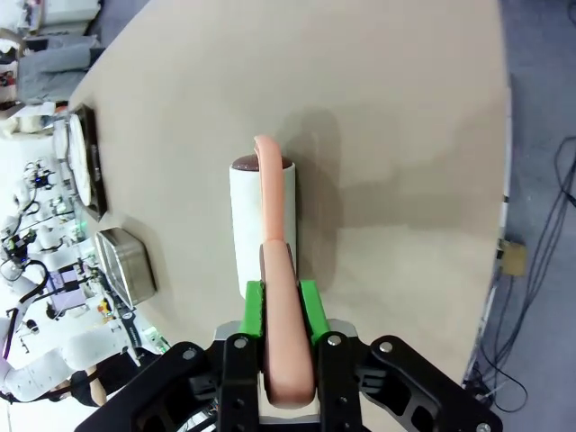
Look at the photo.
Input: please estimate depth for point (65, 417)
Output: 90.2 in.
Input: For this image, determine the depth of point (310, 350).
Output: The camera is 4.5 in from point (310, 350).
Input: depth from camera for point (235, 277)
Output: It's roughly 13.6 in from the lens.
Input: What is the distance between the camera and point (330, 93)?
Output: Roughly 7.8 in from the viewpoint.
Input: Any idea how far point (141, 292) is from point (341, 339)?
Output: It comes to 20.3 in.
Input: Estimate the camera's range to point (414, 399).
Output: 3.3 in.
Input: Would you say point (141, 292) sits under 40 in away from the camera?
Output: Yes.
